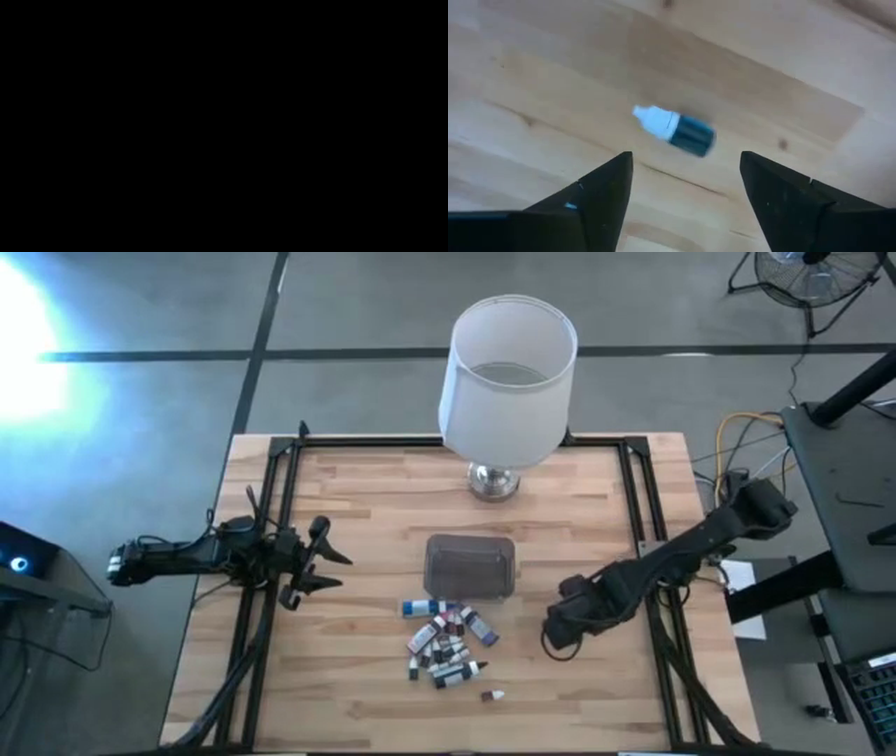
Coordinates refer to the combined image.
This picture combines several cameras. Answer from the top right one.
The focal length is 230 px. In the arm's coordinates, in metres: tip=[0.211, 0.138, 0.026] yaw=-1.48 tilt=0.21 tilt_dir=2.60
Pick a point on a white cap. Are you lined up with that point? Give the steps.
White cap: pixel (657, 122)
Going straight down, the gripper lands at: (695, 133)
Error right in the picture ~ -0.024 m
Error up in the picture ~ 0.004 m
Picture right, in the arm's axes = (cos(yaw), sin(yaw)) = (cos(-1.48), sin(-1.48)) = (0.091, -0.996)
Picture up, in the arm's axes = (-sin(yaw), cos(yaw)) = (0.996, 0.091)
Move = error right * picture right + error up * picture up = -0.024 * (0.091, -0.996) + 0.004 * (0.996, 0.091) = (0.002, 0.024) m
Goal = tip + move = (0.211, 0.138) + (0.002, 0.024) = (0.213, 0.162) m
Length of the move = sqrt(0.002**2 + 0.024**2) = 0.024 m
Lined up (within 0.02 m)? 0.024 >= 0.02, so no
